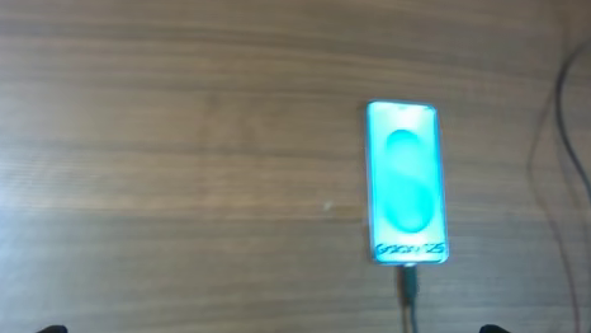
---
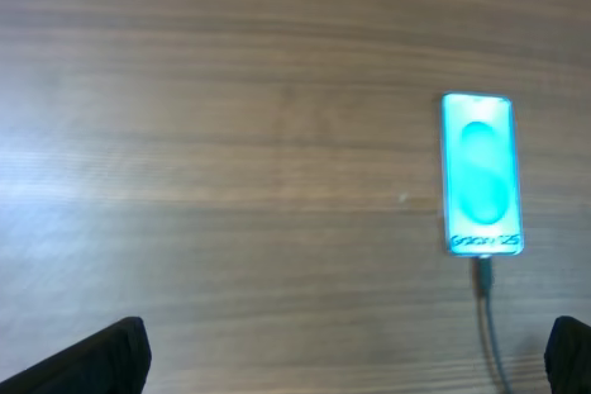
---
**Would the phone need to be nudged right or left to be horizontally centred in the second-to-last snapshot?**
Left.

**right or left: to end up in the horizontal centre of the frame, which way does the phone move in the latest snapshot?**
Left.

